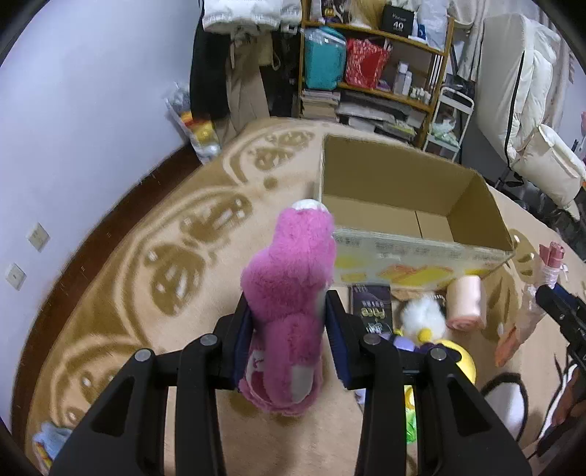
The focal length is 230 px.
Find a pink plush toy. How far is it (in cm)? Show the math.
Pixel: (289, 278)
Endpoints: (246, 301), (324, 310)
Size in the image = √((324 - 246)² + (310 - 301)²) = 79 px
Actual size ≈ 3.5 cm
Distance = focal length · actual size / size in the image = 230 · 3.5 / 79 = 10.2 cm
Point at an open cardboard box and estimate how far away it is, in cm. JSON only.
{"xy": [414, 204], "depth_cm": 32.3}
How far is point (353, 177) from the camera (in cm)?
30.0
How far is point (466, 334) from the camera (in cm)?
21.8
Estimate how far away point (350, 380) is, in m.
0.06
